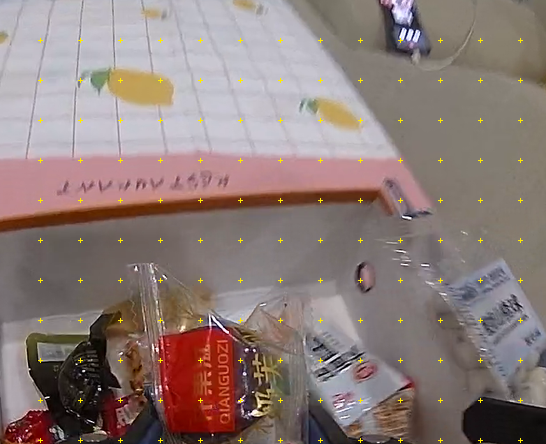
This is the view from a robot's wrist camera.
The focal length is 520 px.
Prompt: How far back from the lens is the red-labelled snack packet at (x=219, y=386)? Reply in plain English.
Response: Somewhere near 12.7 cm.

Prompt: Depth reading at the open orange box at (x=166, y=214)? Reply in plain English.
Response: Around 32.6 cm.

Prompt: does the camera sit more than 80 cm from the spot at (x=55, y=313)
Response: no

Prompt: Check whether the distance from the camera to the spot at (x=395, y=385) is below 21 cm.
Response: no

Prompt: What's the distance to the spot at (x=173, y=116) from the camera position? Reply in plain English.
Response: It's 57.3 cm away.

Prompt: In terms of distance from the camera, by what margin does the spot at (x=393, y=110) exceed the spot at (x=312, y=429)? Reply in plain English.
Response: My estimate is 57.9 cm.

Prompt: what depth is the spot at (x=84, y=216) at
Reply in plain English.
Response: About 30.2 cm.

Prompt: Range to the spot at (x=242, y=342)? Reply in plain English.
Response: Maybe 13.7 cm.

